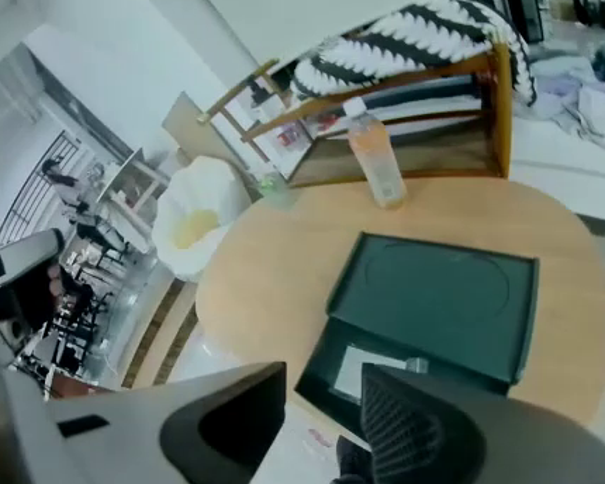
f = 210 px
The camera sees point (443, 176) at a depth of 0.396 meters.
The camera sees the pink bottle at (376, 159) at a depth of 0.336 meters.
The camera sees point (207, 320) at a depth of 0.578 meters.
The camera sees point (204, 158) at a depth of 1.460 meters.
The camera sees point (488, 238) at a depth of 0.271 meters.
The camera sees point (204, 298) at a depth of 0.651 meters.
